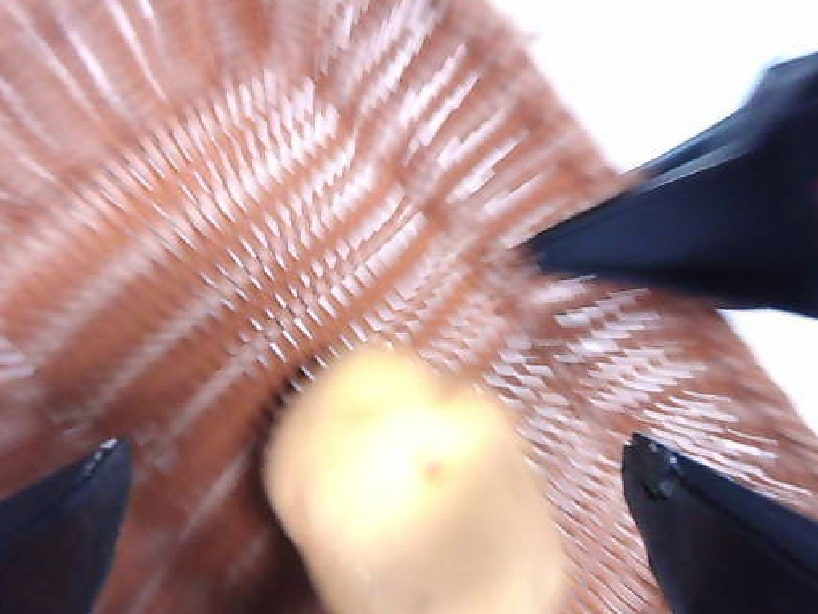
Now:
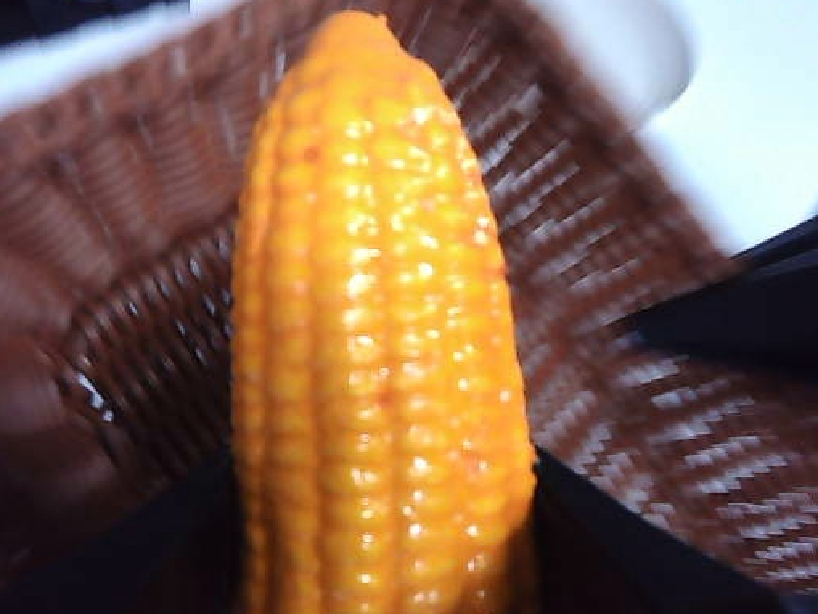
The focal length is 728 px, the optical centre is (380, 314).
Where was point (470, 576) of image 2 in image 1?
moved
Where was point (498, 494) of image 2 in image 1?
moved
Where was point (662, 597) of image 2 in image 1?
on the gripper
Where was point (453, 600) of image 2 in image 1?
moved
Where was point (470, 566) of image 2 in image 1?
moved
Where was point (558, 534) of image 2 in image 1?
on the gripper
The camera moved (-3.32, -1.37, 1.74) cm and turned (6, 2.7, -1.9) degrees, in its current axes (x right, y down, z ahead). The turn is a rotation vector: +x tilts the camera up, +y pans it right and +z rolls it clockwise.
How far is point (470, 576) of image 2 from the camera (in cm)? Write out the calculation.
In image 1: it moved, so can't triangulate
Estimated depth: about 8.2 cm
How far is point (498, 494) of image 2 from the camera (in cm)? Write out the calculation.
In image 1: it moved, so can't triangulate
Estimated depth: about 8.6 cm
